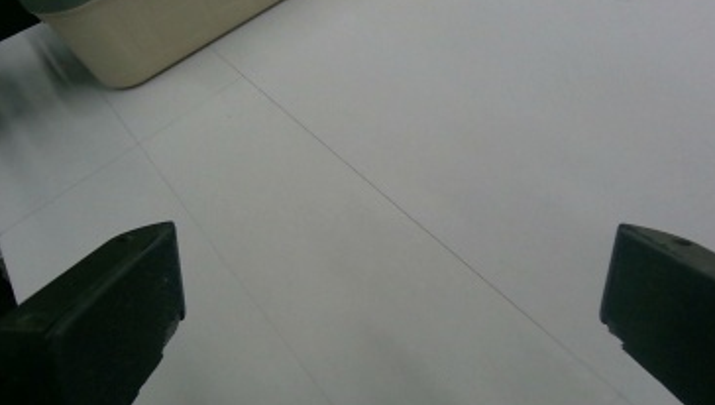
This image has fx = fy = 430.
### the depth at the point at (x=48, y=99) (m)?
The point at (x=48, y=99) sits about 0.35 m away.

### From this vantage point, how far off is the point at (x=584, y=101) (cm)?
Looks like 26 cm.

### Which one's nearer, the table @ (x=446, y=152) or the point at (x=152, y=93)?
Should be the table @ (x=446, y=152).

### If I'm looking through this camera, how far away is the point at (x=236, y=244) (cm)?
The point at (x=236, y=244) sits about 24 cm away.

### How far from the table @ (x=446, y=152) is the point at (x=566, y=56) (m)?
About 0.11 m apart.

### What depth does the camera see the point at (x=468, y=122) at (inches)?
About 10 in.

